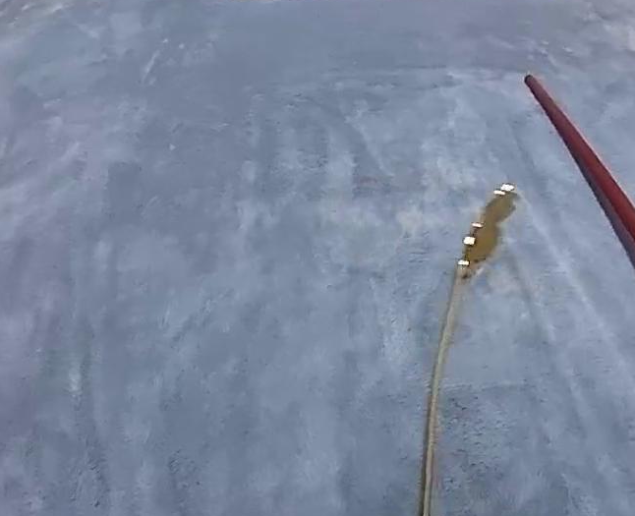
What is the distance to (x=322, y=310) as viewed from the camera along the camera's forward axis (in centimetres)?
16.0

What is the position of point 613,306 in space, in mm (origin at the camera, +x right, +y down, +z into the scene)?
(82, 11, 155)

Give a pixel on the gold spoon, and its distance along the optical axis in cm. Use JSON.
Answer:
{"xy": [443, 361], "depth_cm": 14.7}

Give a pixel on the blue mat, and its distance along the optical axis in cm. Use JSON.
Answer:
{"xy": [80, 341], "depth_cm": 16.1}

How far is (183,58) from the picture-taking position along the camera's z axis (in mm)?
263

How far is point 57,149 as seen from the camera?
8.89 inches

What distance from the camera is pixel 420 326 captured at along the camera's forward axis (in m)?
0.154

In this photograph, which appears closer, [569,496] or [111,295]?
[569,496]

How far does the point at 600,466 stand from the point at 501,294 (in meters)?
0.055

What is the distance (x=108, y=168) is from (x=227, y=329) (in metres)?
0.092

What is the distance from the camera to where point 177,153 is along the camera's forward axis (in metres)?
0.213

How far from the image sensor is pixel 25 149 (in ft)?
0.755

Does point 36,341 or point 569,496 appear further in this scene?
point 36,341

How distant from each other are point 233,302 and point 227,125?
84 mm

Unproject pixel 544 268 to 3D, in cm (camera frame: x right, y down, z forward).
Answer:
(6.4, 0.2, 16.5)

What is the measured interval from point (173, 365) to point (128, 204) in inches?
2.70

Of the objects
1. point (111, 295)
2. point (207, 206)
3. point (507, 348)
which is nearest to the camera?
point (507, 348)

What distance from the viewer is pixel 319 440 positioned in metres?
0.135

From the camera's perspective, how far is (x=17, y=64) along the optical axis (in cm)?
29.0
